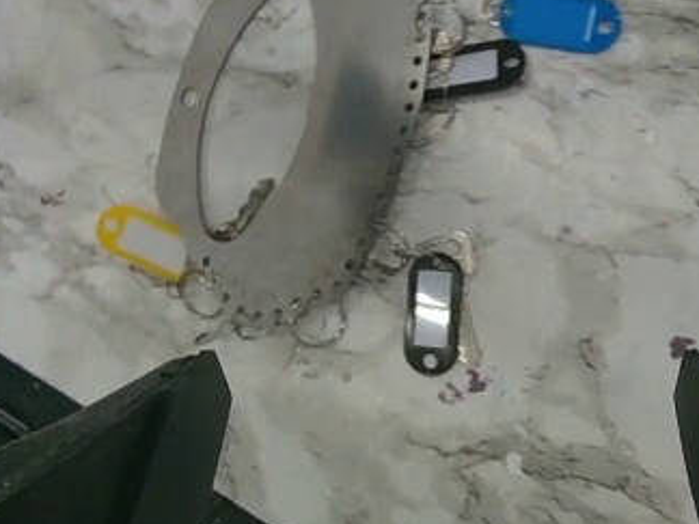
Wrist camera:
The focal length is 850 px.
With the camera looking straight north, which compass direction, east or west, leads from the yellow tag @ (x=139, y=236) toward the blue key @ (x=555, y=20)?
East
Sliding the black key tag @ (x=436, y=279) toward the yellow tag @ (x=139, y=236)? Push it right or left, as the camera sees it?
Left
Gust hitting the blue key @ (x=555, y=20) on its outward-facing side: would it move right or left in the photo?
Left
